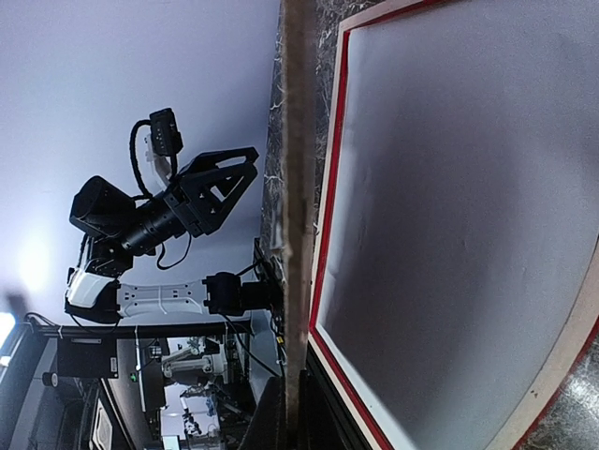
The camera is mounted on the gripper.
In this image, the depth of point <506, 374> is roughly 16.3 cm.
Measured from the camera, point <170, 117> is 33.7 cm away.
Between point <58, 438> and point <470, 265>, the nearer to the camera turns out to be point <470, 265>.
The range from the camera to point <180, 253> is 83.0 cm.
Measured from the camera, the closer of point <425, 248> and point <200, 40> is point <425, 248>.
